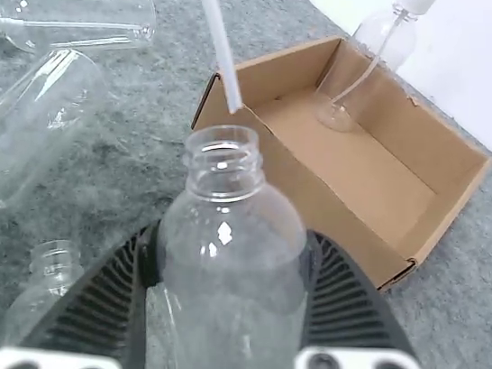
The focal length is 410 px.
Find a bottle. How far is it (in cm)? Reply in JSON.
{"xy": [232, 237], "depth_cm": 10.8}
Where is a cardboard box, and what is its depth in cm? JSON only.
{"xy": [382, 188], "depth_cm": 31.9}
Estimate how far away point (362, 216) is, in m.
0.290
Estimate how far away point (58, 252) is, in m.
0.172
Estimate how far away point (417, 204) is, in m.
0.322
